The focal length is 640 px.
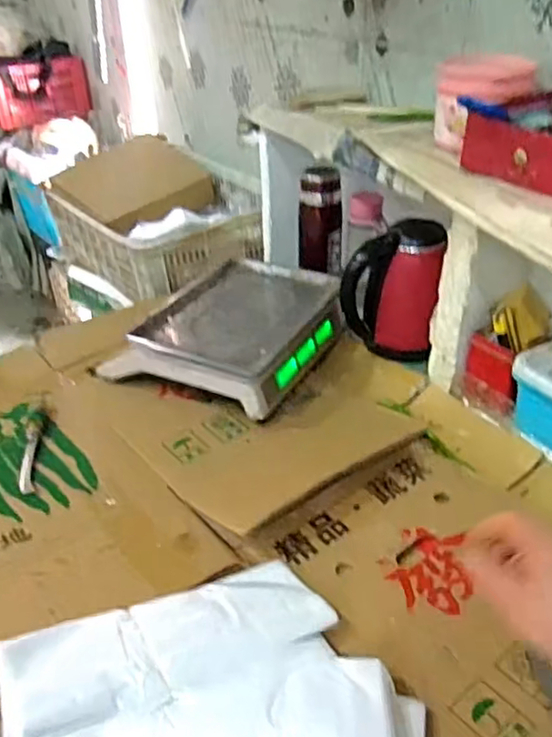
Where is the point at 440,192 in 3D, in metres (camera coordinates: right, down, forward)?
(0.207, -0.219, 0.813)

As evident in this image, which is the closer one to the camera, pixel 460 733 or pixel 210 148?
pixel 460 733

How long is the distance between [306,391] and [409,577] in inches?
15.08

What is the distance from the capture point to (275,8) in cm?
133.2

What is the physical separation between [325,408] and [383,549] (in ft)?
0.95

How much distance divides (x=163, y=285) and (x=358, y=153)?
0.53 metres

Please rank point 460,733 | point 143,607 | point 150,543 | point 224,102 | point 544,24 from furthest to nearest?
point 224,102, point 544,24, point 150,543, point 143,607, point 460,733

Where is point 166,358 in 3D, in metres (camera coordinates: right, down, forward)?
(-0.162, -0.013, 0.950)

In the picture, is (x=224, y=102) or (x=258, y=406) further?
(x=224, y=102)

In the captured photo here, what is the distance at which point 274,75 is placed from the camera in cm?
139.4

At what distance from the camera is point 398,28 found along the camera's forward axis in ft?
3.55

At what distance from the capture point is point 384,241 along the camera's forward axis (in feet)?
3.27

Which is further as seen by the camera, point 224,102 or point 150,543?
point 224,102

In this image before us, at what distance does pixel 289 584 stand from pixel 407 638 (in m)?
0.14

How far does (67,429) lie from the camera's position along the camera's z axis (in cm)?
94.0

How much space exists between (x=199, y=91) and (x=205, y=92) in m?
0.03

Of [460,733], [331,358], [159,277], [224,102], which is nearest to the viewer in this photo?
[460,733]

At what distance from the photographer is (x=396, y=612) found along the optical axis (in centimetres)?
66.8

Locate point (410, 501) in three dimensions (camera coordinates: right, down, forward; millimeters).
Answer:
(173, 172, 808)

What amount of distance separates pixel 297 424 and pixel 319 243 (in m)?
0.41

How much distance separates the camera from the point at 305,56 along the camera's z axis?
130.7cm

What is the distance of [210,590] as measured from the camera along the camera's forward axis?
0.67 meters

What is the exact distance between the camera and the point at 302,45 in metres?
1.30
